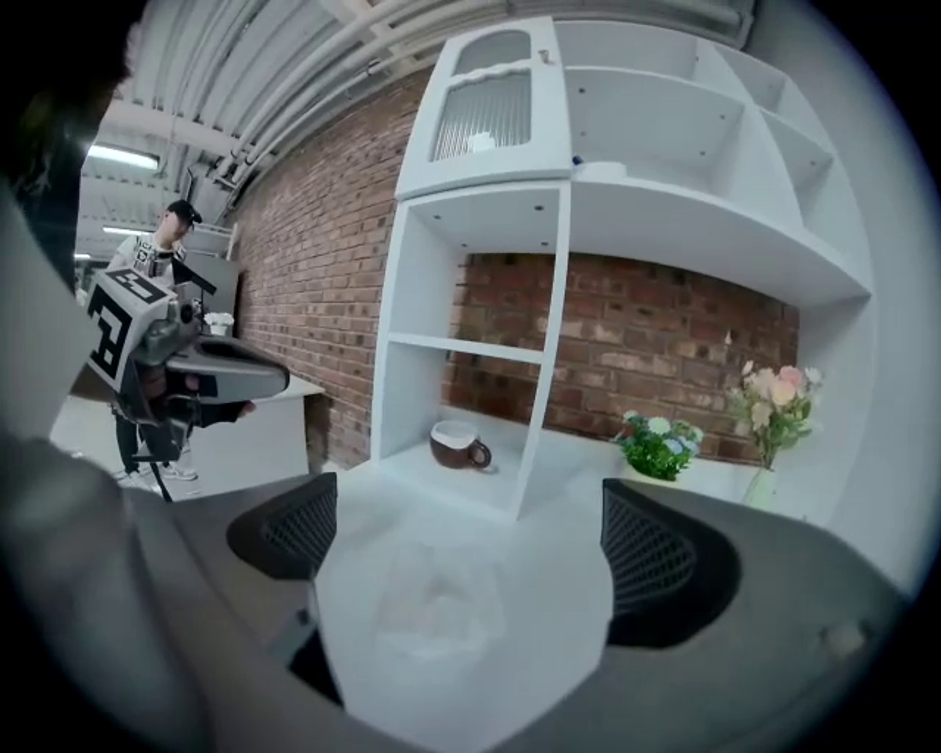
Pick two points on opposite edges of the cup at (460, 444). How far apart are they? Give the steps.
Physical size ≈ 10.2 cm
Edge pixels: (430, 444), (484, 444)
Size in pixels = 484 - 430 = 54 px
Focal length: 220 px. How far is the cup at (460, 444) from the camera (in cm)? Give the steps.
Distance from the camera = focal length · physical size / size in pixels = 220 · 10.2 / 54 = 41.6 cm
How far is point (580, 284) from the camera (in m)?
0.51
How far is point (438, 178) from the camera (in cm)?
29.2
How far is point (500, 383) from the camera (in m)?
0.61
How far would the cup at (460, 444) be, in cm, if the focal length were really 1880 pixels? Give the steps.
Distance from the camera = focal length · physical size / size in pixels = 1880 · 10.2 / 54 = 355.1 cm
